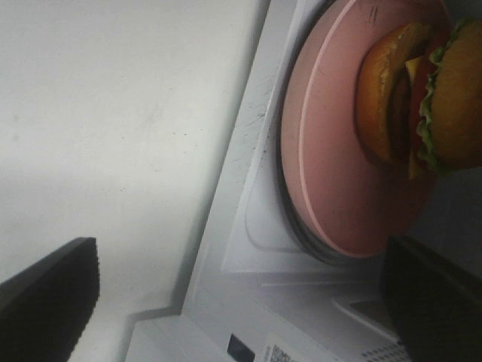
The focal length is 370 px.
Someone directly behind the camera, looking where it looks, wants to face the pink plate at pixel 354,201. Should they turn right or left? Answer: Right
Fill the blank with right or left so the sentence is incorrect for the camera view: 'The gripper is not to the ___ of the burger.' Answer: Left
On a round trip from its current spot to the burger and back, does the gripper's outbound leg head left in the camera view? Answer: No
